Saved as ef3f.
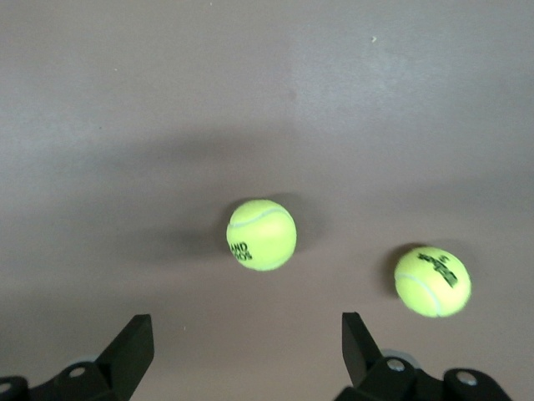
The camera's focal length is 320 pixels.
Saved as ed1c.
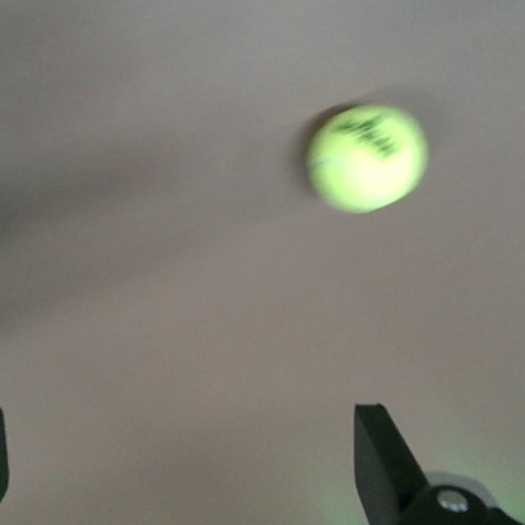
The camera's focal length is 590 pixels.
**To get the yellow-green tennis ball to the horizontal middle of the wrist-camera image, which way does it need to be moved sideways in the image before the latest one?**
left

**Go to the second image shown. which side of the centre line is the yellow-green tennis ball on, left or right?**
right

